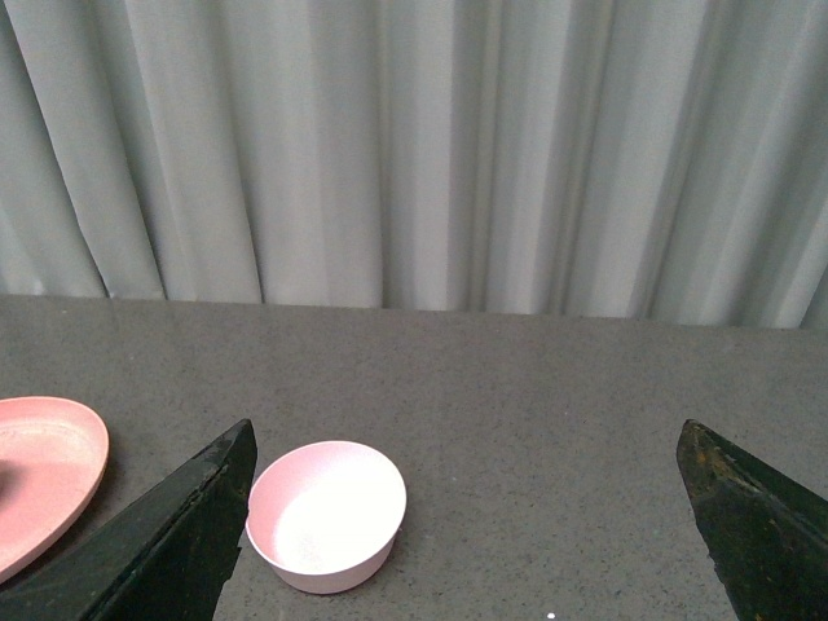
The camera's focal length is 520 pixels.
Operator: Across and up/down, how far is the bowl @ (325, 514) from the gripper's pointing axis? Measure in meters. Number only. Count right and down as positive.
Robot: [-0.084, 0.294]
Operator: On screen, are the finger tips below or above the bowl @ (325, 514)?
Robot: above
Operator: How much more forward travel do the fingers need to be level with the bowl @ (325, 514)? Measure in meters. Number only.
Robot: 0.218
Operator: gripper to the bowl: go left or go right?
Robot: left
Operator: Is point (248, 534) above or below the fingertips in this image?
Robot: below
